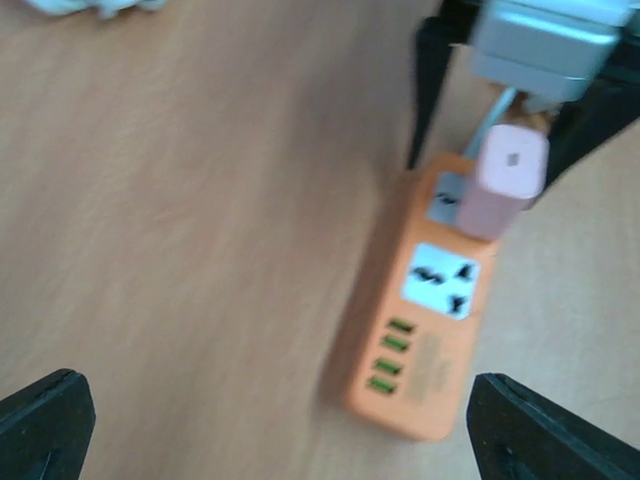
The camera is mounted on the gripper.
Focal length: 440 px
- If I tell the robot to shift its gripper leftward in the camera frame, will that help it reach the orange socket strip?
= no
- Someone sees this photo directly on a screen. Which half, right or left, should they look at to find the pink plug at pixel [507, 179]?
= right
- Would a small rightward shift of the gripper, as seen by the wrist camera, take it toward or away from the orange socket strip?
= toward
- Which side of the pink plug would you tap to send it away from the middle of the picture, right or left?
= left
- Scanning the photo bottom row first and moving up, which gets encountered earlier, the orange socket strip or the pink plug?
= the orange socket strip
